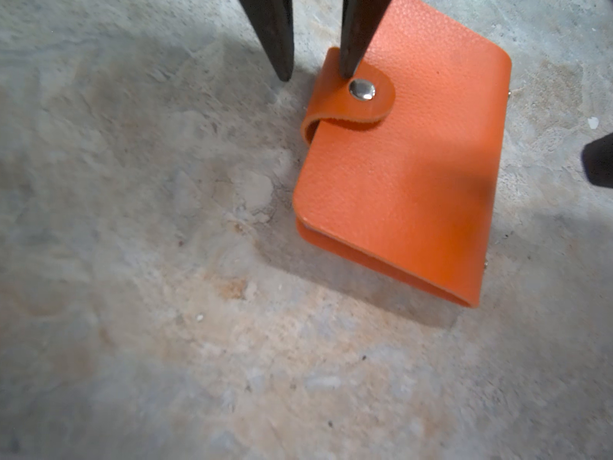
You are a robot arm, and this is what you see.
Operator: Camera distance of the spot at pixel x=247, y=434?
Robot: 8.3 centimeters
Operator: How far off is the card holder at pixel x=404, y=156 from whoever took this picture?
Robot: 8.6 centimeters
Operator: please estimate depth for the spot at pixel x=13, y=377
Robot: 7.5 centimeters
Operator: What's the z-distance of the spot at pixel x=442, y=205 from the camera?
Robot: 8.5 centimeters
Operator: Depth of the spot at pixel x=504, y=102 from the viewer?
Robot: 10.2 centimeters
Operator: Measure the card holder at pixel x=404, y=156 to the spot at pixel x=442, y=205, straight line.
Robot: 2.0 centimeters
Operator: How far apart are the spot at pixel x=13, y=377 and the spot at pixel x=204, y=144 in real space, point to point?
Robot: 7.8 centimeters
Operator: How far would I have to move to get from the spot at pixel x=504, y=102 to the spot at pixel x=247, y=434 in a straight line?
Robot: 14.9 centimeters
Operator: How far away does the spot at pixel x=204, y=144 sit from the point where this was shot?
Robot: 9.2 centimeters
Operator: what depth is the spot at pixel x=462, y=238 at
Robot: 8.5 centimeters
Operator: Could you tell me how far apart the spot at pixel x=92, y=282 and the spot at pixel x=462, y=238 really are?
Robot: 11.7 centimeters
